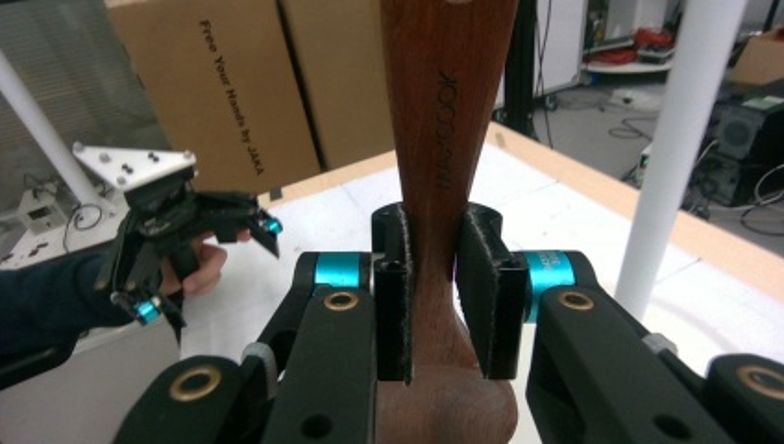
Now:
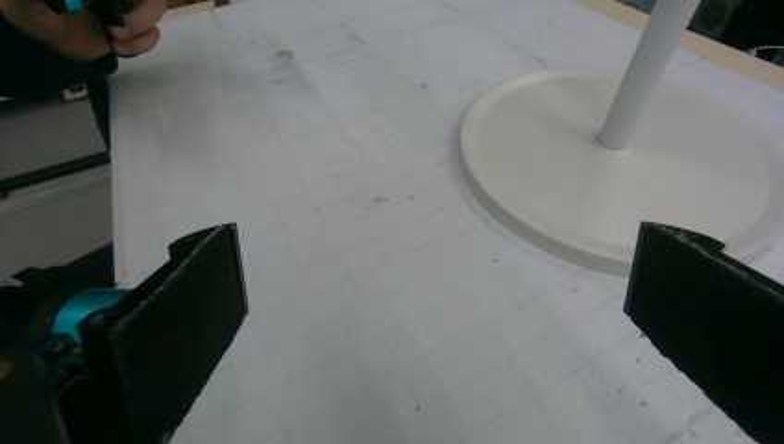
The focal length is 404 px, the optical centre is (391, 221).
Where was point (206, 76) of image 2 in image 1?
[255, 288]
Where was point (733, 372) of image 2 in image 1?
on the gripper
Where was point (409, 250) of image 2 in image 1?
out of view
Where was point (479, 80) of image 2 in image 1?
hidden
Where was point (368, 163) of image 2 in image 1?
hidden
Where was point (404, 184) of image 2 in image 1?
hidden
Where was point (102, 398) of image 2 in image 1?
on the gripper
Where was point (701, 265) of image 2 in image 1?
on the gripper
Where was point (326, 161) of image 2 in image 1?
hidden
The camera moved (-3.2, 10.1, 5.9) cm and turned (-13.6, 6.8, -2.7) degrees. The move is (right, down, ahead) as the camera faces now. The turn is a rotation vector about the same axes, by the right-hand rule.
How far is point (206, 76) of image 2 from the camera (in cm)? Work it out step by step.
In image 1: (255, 288)
Lens distortion: small
Corrected for the turn = (255, 288) rotated by (13.6, -6.8, 2.7) degrees = (200, 184)
Disparity in y = 184 - 76 = 108 px
Pixels from centre = 184 - 221 = -37 px
Depth = (focal length · move down - pixels from centre · move ahead) / disparity = (404 · 10.1 - (-37) · 5.9) / 108 = (4080.4 - (-218.3)) / 108 = 4298.7 / 108 = 39.8 cm
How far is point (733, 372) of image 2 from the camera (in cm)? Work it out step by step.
In image 1: it moves with the camera, so can't triangulate
Depth ≈ 6.5 cm
